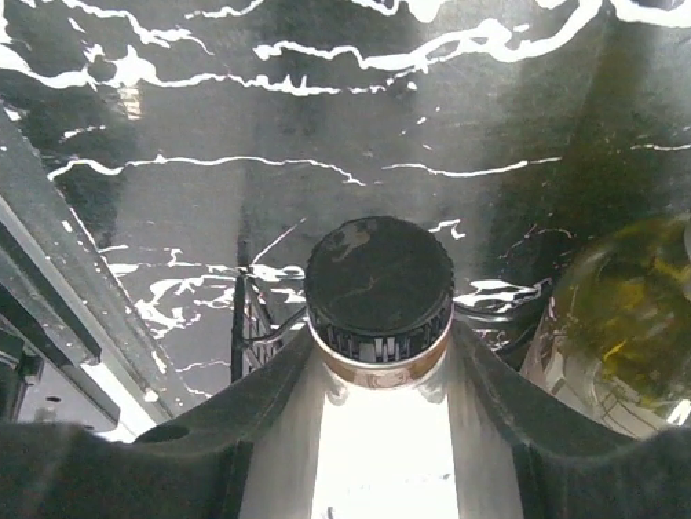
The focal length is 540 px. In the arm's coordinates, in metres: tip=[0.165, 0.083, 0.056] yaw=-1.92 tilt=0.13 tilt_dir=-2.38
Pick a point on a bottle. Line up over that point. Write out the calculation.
Bottle: at (684, 321)
Going straight down, the gripper lands at: (372, 208)
Offset right in the picture ≈ 0.071 m
Offset up in the picture ≈ 0.018 m (measured parallel to the ground, though from here the point appears below the landing spot)
Picture right, in the arm's axes = (cos(yaw), sin(yaw)) = (cos(-1.92), sin(-1.92)) = (-0.342, -0.940)
Picture up, in the arm's axes = (-sin(yaw), cos(yaw)) = (0.940, -0.342)
Move = offset right * picture right + offset up * picture up = 0.071 * (-0.342, -0.940) + 0.018 * (0.940, -0.342) = (-0.007, -0.073) m
New position = tip + move = (0.165, 0.083) + (-0.007, -0.073) = (0.158, 0.010) m
Length of the move = sqrt((-0.007)^2 + (-0.073)^2) = 0.073 m
Lined up already (within 0.02 m)? 0.073 >= 0.02, so no
